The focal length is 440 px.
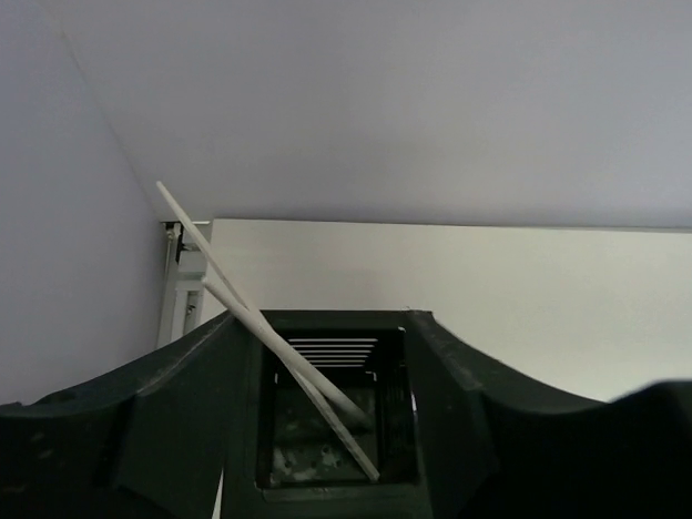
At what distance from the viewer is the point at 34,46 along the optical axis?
0.698 ft

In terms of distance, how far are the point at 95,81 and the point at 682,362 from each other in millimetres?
503

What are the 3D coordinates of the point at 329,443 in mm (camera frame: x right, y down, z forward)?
(-11, 126, 295)

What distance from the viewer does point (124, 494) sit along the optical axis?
6.8 cm

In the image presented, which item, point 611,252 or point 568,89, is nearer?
point 568,89

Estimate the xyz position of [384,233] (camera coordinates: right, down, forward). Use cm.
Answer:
(3.6, -2.4, 40.8)

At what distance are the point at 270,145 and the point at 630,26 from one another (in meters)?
0.234

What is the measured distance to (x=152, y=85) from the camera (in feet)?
0.883

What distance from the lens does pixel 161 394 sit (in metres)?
0.081

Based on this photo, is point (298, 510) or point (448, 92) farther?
point (448, 92)

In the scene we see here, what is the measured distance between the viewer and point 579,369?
14.36 inches

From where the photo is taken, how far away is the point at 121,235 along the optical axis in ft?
1.029

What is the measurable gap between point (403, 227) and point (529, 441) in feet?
1.196

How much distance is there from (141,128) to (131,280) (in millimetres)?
114

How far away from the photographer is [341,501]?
7.54 inches

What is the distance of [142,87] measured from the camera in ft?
0.881

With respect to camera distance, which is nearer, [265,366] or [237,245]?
[265,366]

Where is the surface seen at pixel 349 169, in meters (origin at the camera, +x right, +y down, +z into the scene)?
(0.003, -0.073, 0.352)

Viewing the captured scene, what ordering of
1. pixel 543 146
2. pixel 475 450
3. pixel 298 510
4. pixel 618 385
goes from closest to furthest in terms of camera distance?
pixel 475 450 → pixel 298 510 → pixel 543 146 → pixel 618 385

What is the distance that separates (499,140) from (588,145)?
0.072m

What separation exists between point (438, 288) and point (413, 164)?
0.113 m

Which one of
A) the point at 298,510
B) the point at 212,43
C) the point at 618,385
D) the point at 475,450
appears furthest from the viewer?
the point at 618,385

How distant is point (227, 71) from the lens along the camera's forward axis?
262mm
